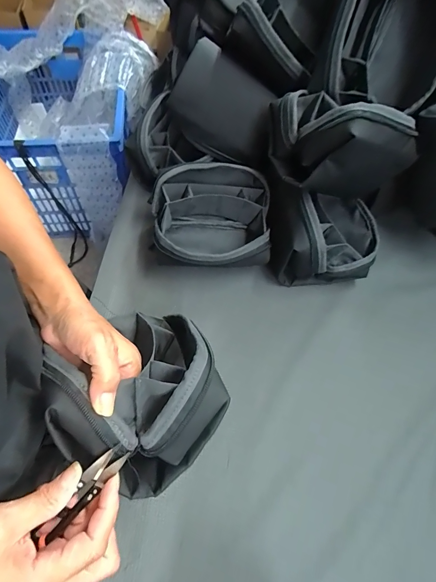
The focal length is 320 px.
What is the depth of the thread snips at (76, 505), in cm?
23.1
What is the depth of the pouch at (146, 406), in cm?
25.3
